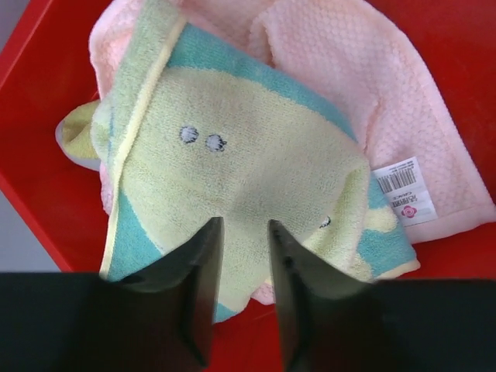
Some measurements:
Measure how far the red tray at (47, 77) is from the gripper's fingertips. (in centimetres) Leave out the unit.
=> 18.4
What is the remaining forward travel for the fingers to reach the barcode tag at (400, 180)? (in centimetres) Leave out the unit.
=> 4.6
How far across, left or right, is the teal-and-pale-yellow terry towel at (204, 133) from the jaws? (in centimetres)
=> left 2.2
